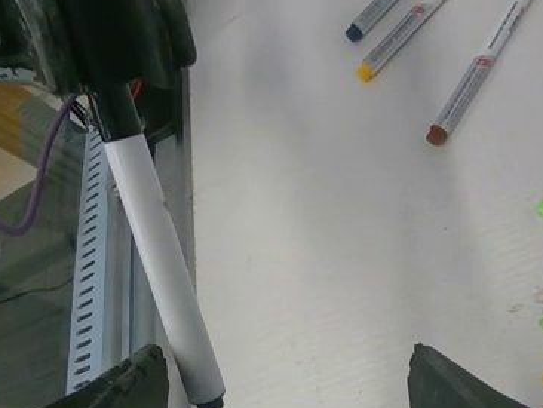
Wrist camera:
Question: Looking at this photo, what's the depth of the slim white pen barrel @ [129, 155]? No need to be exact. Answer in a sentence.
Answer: The camera is separated from the slim white pen barrel @ [129, 155] by 5 inches.

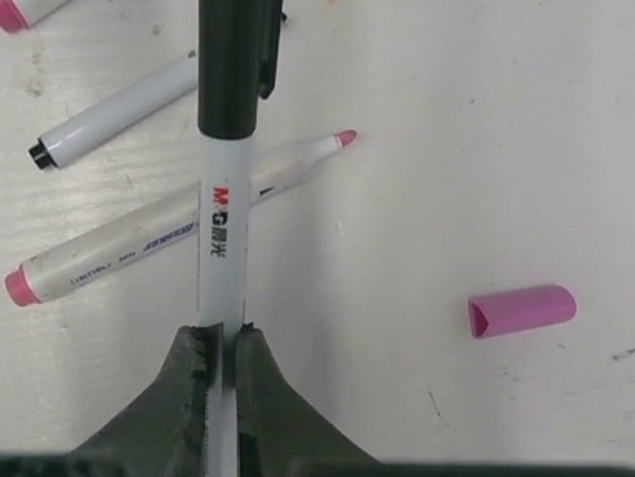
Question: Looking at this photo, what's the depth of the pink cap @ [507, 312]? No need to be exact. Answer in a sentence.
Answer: The camera is separated from the pink cap @ [507, 312] by 8 inches.

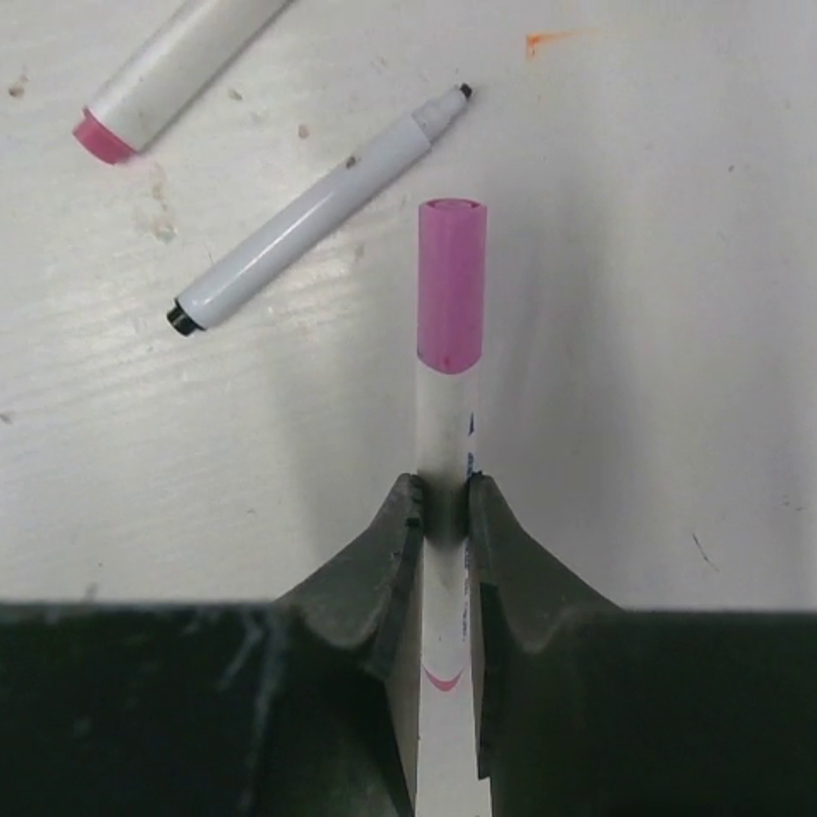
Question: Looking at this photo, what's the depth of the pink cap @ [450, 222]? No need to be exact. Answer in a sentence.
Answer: The camera is separated from the pink cap @ [450, 222] by 4 inches.

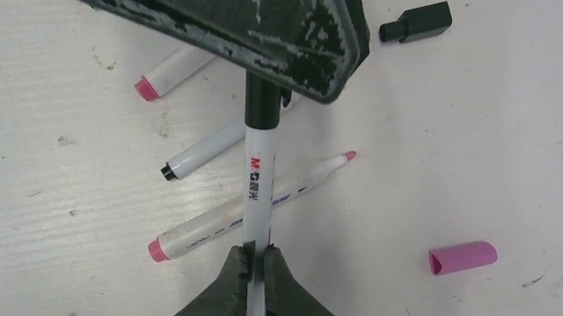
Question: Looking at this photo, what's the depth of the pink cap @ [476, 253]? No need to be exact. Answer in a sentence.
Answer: The camera is separated from the pink cap @ [476, 253] by 8 inches.

